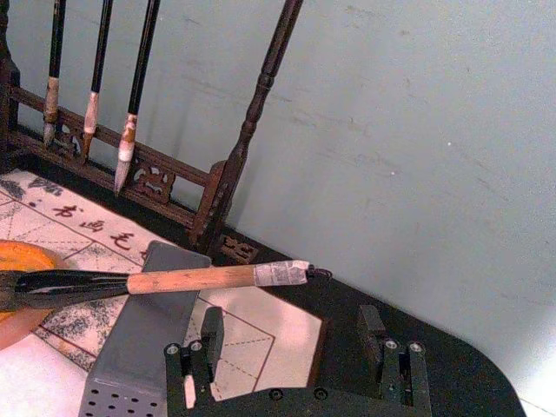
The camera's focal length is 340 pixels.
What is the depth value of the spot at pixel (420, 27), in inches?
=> 12.9 in
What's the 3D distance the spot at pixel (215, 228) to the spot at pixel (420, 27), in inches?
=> 11.0 in
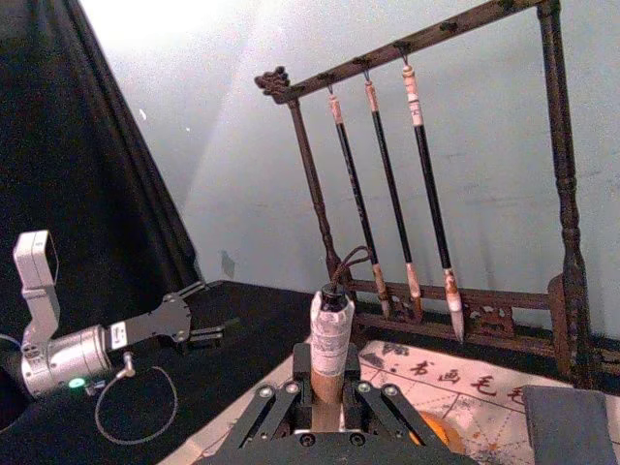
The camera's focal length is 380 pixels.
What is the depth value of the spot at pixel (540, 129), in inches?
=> 14.9 in
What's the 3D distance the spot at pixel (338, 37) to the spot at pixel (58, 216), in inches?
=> 30.4 in
